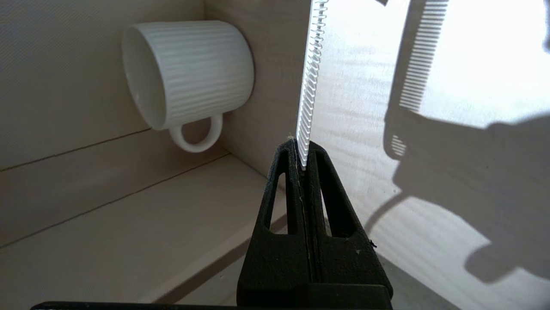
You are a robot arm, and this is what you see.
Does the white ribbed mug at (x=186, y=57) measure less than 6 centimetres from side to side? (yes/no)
no
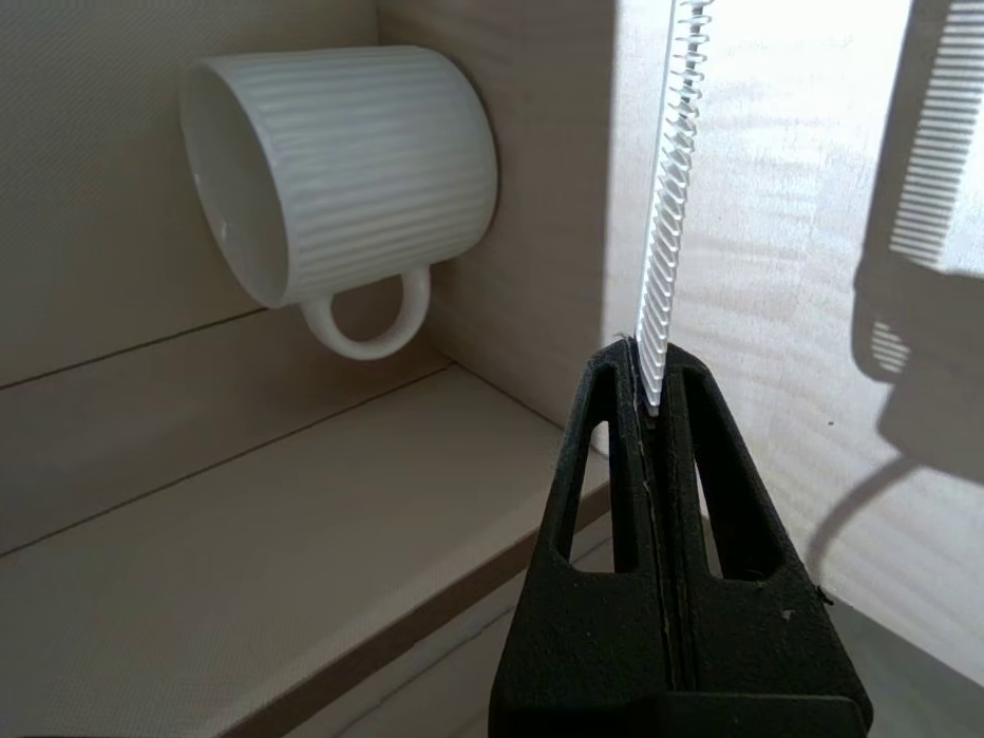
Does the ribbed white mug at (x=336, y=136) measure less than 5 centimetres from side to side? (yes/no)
no
